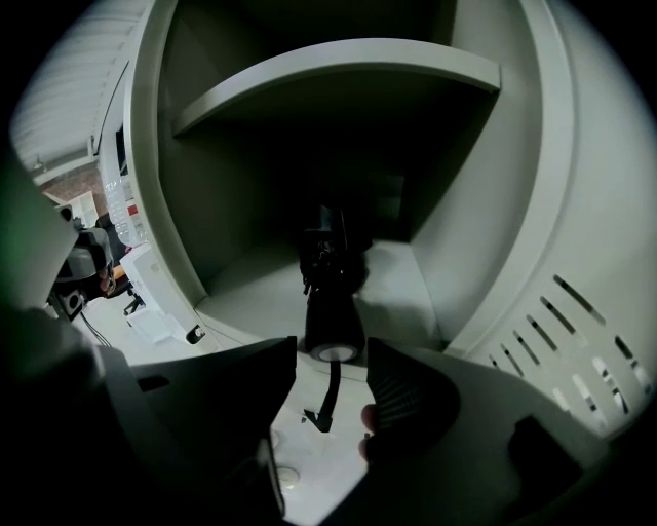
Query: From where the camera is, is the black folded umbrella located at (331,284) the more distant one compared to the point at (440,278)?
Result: Nope
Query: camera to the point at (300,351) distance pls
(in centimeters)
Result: Close to 11.3 centimeters.
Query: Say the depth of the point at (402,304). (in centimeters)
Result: About 15.5 centimeters.
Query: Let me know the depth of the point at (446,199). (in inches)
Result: Somewhere near 5.5 inches.
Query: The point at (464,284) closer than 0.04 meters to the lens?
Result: Nope
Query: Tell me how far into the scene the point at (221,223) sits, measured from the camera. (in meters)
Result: It's about 0.197 meters away.
